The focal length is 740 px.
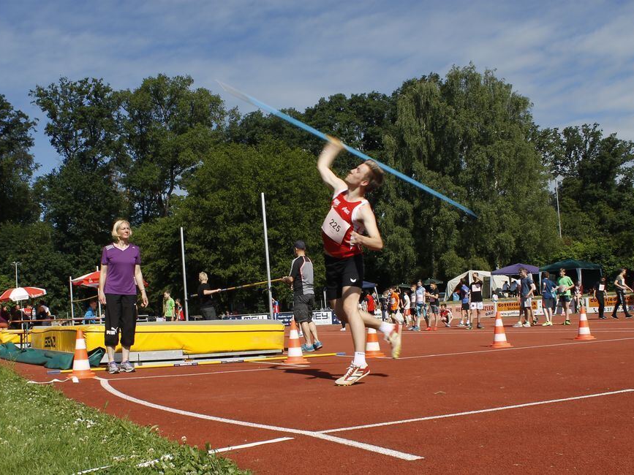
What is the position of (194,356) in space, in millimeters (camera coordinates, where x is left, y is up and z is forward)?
(1902, -1851, 11446)

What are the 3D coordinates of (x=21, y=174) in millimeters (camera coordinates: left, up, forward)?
(30040, 6433, 74507)

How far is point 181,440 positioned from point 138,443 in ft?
0.98

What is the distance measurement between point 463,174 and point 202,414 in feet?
152

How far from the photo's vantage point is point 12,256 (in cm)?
7257

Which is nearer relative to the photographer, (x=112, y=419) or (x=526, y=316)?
(x=112, y=419)

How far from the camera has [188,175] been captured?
2529 inches

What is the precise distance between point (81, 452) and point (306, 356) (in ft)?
25.3

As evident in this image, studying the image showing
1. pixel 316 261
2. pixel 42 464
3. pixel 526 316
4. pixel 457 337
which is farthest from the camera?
pixel 316 261

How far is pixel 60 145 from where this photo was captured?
68.8 m

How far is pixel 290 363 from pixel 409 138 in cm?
4246

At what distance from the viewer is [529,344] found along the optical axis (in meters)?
12.8

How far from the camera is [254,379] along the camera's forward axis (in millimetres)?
8320

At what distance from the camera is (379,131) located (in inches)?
2658

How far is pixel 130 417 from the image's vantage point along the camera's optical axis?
5.61m

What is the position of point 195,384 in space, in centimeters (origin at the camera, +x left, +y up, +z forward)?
(133, -161, 806)

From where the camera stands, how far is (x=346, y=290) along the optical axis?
7657 millimetres

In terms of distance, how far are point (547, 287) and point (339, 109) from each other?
153 feet

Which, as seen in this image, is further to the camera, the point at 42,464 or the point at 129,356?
the point at 129,356

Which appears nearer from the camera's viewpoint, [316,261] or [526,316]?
[526,316]

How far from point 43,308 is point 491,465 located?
2923 cm

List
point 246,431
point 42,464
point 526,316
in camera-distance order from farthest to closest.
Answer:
point 526,316, point 246,431, point 42,464

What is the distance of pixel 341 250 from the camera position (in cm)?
760
